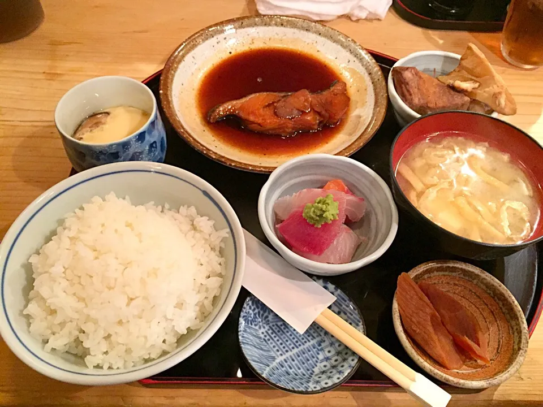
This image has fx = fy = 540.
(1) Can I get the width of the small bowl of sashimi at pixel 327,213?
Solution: 10.0 cm
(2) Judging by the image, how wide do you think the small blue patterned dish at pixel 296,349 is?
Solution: 7.8 cm
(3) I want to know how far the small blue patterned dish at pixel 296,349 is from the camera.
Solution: 35.3 cm
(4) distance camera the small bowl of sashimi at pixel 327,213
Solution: 35.3 cm
